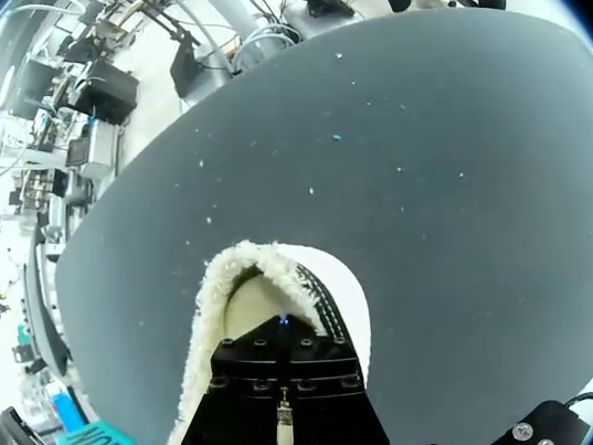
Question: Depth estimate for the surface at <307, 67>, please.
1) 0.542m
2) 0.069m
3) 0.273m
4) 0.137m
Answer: 4

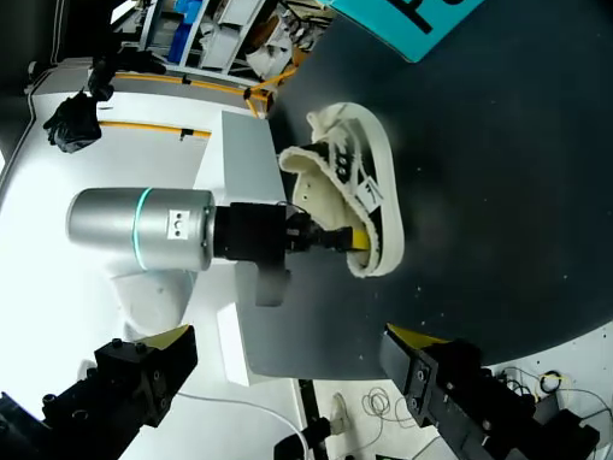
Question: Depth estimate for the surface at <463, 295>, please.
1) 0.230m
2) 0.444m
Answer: 1

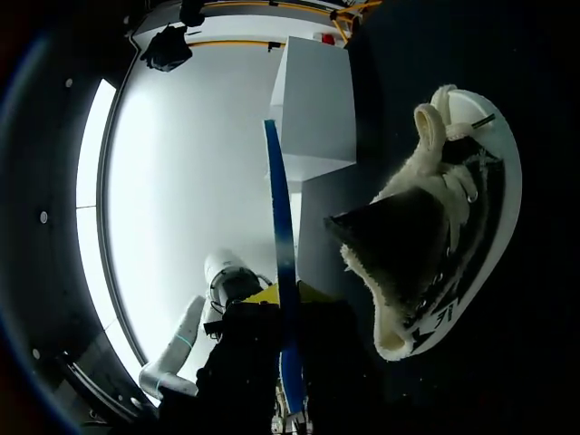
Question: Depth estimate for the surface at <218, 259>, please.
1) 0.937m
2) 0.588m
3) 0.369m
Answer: 3

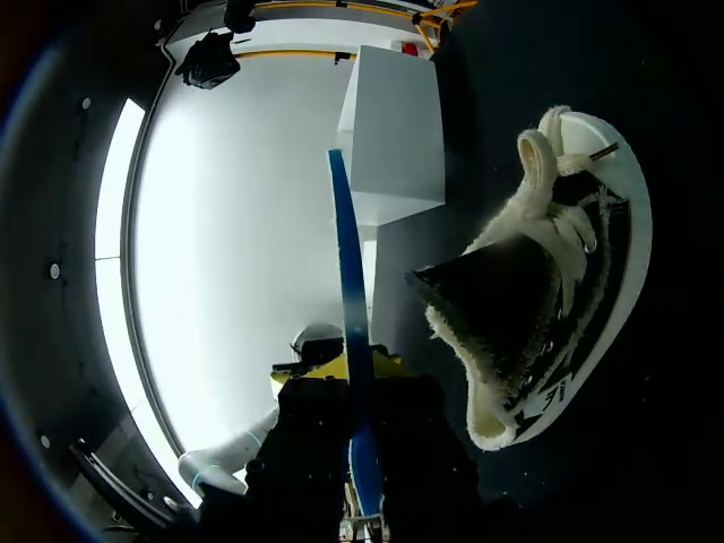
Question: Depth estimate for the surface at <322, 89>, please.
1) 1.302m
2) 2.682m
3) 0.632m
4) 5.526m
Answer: 1

